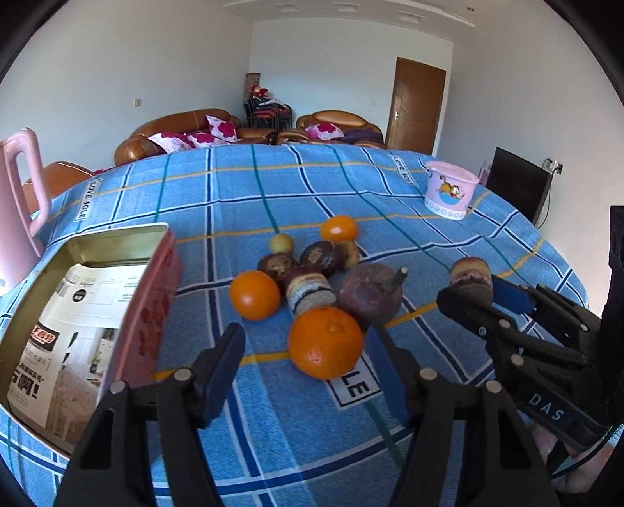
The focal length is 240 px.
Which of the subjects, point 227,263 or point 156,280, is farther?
point 227,263

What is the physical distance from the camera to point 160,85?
1.780m

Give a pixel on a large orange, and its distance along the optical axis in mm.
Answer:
[326, 343], 128 mm

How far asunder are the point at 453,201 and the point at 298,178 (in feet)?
0.884

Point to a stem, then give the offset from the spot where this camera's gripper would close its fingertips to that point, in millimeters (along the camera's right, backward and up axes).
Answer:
[397, 279], offset (61, -16, 27)

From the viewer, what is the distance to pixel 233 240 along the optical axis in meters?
0.251

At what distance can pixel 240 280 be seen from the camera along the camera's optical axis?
0.166 m

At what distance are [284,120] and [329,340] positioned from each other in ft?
13.729

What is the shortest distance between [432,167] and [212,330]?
39.9cm

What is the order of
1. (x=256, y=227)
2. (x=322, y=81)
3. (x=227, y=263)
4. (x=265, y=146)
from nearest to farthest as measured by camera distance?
(x=227, y=263) → (x=256, y=227) → (x=265, y=146) → (x=322, y=81)

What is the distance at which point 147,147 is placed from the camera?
5.550ft

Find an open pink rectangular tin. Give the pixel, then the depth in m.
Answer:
(128, 335), 0.106 m

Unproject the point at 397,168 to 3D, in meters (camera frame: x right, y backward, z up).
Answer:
(0.197, -0.453, 0.210)

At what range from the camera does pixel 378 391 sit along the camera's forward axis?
0.134m

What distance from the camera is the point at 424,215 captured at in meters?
0.357

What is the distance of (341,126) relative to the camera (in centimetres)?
318.7

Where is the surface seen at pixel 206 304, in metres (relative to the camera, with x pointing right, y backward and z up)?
(-0.080, -0.179, -0.030)

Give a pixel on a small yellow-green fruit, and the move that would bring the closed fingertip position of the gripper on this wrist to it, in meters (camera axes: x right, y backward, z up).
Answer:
(282, 243), offset (-0.021, -0.095, 0.057)

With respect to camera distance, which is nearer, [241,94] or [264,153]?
[264,153]

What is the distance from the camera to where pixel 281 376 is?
13.8 cm

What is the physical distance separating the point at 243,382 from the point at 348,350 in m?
0.067
